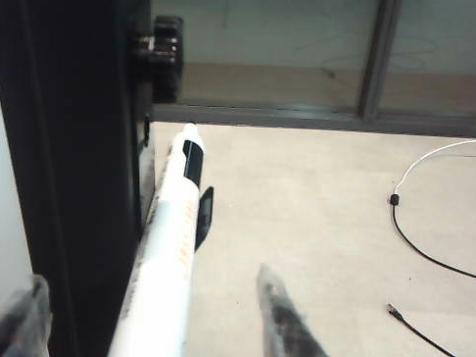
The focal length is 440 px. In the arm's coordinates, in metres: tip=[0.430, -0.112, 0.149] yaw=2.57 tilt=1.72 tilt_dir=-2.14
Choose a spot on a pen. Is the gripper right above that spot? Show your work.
Pen: pixel (163, 263)
Going straight down, the gripper lands at: (153, 309)
Offset right in the image ≈ 0.001 m
Offset up in the image ≈ 0.015 m
Image right, in the arm's axes = (cos(yaw), sin(yaw)) = (cos(2.57), sin(2.57)) = (-0.841, 0.541)
Image up, in the arm's axes = (-sin(yaw), cos(yaw)) = (-0.541, -0.841)
Move = offset right × image right + offset up × image up = 0.001 × (-0.841, 0.541) + 0.015 × (-0.541, -0.841) = (-0.009, -0.012) m
Goal = tip + move = (0.430, -0.112) + (-0.009, -0.012) = (0.421, -0.124) m
Distance to move = √((-0.009)² + (-0.012)²) = 0.015 m
Lined up (within 0.02 m)? 0.015 < 0.02, so yes
